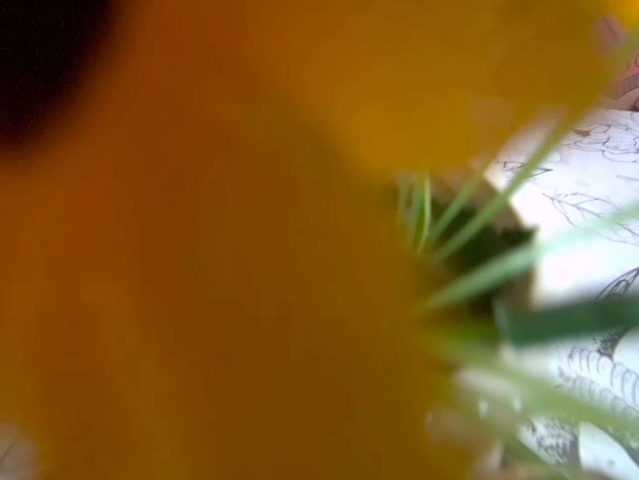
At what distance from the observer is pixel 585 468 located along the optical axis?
97 mm

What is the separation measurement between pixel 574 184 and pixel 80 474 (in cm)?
27.2

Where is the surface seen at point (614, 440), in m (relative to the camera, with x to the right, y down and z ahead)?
(0.093, 0.059, 0.103)

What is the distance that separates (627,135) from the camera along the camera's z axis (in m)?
0.266

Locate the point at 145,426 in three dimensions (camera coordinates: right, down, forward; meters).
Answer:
(-0.046, 0.046, 0.081)

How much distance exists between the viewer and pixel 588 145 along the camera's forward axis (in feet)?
0.827

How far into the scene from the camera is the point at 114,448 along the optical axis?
0.077 m

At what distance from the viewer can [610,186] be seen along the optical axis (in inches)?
8.33

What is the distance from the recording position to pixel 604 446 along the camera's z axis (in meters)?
0.102

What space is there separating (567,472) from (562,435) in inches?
0.39

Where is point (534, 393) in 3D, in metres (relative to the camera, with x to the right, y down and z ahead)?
(0.074, 0.050, 0.112)

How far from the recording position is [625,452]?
101 millimetres

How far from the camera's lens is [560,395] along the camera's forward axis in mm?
112

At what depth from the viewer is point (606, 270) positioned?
15.7cm
